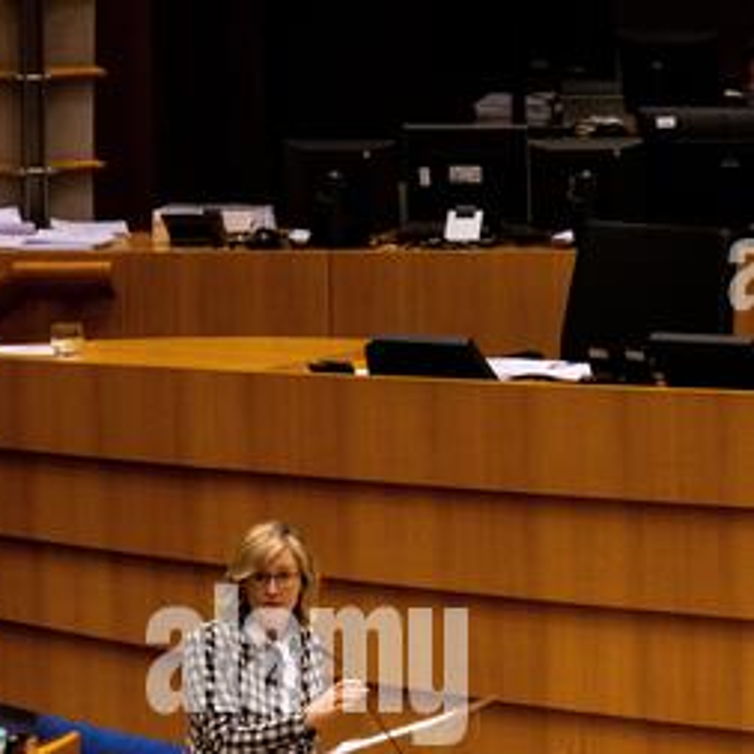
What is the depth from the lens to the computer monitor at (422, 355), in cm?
1826.6
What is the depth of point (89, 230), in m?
24.109
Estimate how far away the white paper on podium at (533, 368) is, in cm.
1844.5
